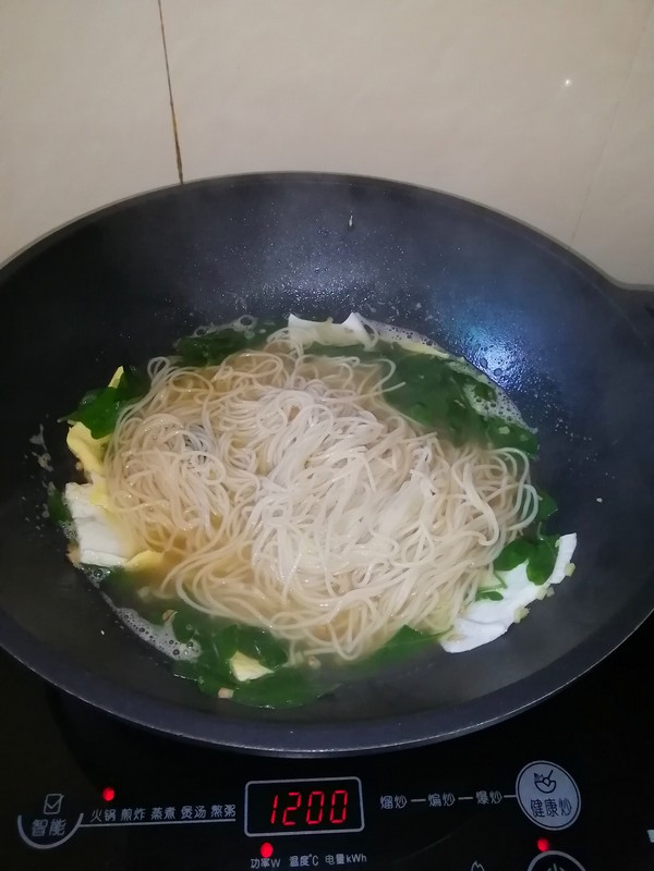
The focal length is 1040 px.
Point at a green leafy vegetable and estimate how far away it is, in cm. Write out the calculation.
Location: (440, 394)
Opposite edges: (316, 342), (536, 449)
Size in the image = √((536 − 316)² + (449 − 342)²) = 245 px
Physical size ≈ 12.3 cm
Depth = focal length × physical size ÷ size in the image = 1040 × 12.3 ÷ 245 = 52.2 cm
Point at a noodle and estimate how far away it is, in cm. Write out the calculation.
Location: (311, 500)
Opposite edges: (111, 444), (497, 552)
Size in the image = √((497 − 111)² + (552 − 444)²) = 401 px
Physical size ≈ 18.5 cm
Depth = focal length × physical size ÷ size in the image = 1040 × 18.5 ÷ 401 = 48.0 cm
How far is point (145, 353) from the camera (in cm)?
51.6
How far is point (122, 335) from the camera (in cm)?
50.3
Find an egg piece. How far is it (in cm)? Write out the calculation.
Location: (508, 606)
Opposite edges: (447, 651), (576, 546)
Size in the image = √((576 − 447)² + (651 − 546)²) = 166 px
Physical size ≈ 7.1 cm
Depth = focal length × physical size ÷ size in the image = 1040 × 7.1 ÷ 166 = 44.5 cm
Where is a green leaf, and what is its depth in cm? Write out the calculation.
Location: (223, 342)
Opposite edges: (178, 355), (286, 322)
Size in the image = √((286 − 178)² + (355 − 322)²) = 113 px
Physical size ≈ 5.8 cm
Depth = focal length × physical size ÷ size in the image = 1040 × 5.8 ÷ 113 = 53.4 cm
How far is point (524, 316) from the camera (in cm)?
50.8
